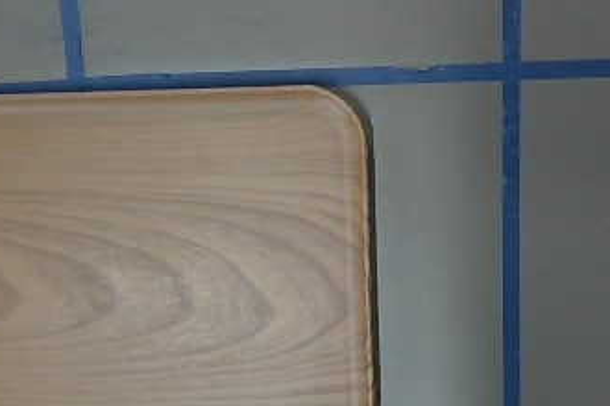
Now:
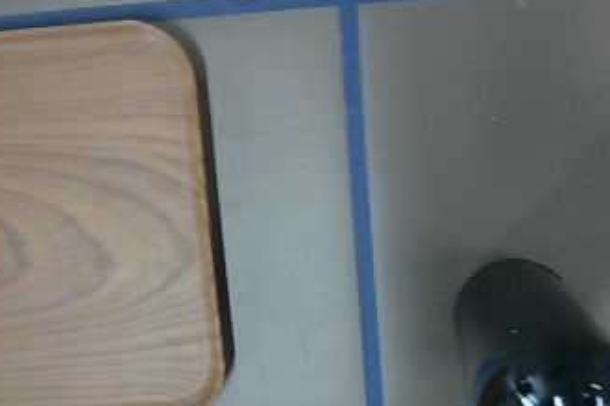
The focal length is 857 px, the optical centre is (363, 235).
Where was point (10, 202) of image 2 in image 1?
[177, 248]
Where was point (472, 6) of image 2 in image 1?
out of view
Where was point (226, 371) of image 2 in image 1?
out of view
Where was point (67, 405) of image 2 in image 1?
out of view
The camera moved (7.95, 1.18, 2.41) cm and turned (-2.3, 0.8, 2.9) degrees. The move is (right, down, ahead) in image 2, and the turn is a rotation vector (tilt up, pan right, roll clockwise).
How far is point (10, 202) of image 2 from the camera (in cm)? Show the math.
Match in image 1: (177, 248)
Lens distortion: small
Corrected for the turn = (177, 248) rotated by (2.3, -0.8, -2.9) degrees = (164, 223)
Disparity in x = 164 - 10 = 154 px
Pixels from centre = 164 - 363 = -199 px
Depth = (focal length × move right - pixels from centre × move ahead) / disparity = (857 × 7.95 - (-199) × 2.41) / 154 = (6813.15 - (-479.59)) / 154 = 7292.74 / 154 = 47.4 cm
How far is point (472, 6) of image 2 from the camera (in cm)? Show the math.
Match in image 1: out of view, so can't triangulate
Depth ≈ 44.9 cm
